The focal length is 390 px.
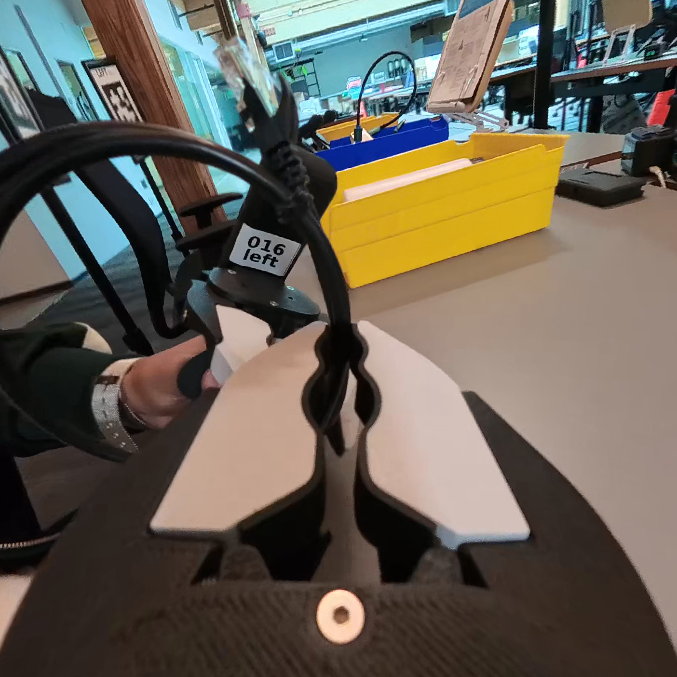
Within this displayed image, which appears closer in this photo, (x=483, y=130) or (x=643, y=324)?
(x=643, y=324)

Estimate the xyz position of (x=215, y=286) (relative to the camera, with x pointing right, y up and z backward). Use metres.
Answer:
(-0.069, 0.029, -0.219)

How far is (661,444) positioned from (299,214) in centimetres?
23.2

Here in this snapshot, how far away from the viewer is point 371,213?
0.422 m

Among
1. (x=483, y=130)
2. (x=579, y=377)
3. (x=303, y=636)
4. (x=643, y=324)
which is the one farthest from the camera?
(x=483, y=130)

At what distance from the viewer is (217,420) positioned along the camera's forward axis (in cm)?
8.6

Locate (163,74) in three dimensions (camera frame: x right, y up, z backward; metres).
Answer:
(-0.684, 1.024, -1.549)

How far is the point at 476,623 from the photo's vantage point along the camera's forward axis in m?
0.049

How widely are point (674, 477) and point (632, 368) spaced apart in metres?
0.090

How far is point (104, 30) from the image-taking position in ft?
4.728

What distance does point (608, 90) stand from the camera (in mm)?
2220

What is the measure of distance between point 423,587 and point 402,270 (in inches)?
17.41

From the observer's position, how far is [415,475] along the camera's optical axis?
74 mm

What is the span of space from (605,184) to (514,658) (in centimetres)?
62.3

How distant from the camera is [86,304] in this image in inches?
124.41

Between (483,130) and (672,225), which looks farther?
(483,130)

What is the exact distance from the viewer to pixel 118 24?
4.699 feet

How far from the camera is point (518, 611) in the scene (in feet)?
0.165

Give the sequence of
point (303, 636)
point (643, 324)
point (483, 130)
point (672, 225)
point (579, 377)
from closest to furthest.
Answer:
point (303, 636), point (579, 377), point (643, 324), point (672, 225), point (483, 130)

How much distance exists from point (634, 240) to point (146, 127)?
0.485 meters

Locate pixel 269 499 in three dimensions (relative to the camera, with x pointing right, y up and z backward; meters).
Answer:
(-0.012, -0.029, -0.069)

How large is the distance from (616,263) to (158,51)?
1.840m
